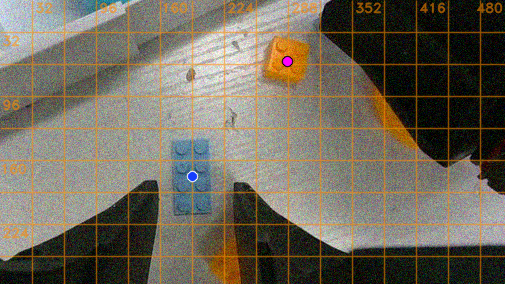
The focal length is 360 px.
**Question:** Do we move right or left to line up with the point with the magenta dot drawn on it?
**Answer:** right

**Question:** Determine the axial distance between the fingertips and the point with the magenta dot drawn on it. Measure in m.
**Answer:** 0.044m

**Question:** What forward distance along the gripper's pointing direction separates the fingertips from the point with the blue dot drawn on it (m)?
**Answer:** 0.008m

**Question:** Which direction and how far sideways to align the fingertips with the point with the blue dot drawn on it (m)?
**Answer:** left by 0.004m

